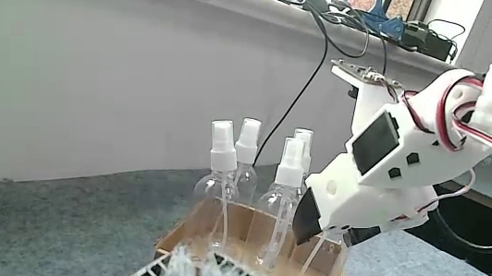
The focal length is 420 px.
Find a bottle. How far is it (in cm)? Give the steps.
Pixel: (246, 147)
Edges: (243, 203), (249, 118)
Size in the image = sqrt((249 - 243)^2 + (203 - 118)^2) = 85 px
True size ≈ 8.4 cm
Depth = focal length * true size / size in the image = 420 * 8.4 / 85 = 41.5 cm
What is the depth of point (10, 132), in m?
0.451
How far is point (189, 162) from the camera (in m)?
0.640
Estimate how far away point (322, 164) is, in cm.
85.2
